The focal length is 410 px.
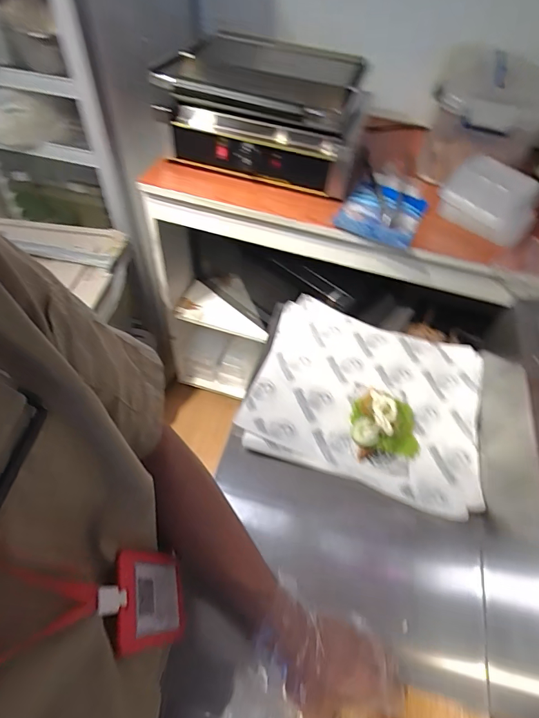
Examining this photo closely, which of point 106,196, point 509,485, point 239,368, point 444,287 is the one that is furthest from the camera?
point 239,368

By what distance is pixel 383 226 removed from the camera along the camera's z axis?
2.783 feet

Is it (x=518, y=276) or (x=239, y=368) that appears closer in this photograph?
(x=518, y=276)

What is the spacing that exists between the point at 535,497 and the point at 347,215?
632 mm

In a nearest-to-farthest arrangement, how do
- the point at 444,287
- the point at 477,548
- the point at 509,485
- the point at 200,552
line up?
1. the point at 200,552
2. the point at 477,548
3. the point at 509,485
4. the point at 444,287

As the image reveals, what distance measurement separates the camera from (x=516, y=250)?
33.33 inches

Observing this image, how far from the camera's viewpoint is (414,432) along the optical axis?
63.7cm

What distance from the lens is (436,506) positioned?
56.6 cm

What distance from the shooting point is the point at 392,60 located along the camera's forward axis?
88.8 centimetres

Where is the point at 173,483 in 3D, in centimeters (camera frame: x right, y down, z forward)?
(-8.9, 11.4, 37.3)

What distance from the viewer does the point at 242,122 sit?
0.857 metres

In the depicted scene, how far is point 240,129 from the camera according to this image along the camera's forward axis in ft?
2.873

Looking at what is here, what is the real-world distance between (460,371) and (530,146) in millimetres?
711

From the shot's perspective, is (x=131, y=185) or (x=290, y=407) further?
(x=131, y=185)

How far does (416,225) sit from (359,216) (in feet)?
0.397

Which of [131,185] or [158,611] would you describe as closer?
[158,611]

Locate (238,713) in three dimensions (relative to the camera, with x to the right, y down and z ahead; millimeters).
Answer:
(-33, 372, 426)

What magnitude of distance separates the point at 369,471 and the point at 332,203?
1.951 ft

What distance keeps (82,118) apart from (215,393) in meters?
1.007

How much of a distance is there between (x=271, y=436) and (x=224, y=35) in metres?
0.956

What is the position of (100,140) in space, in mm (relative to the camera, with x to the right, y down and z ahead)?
(-383, -494, 919)

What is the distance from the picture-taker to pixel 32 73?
2.839 ft

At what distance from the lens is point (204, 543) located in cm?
38.0
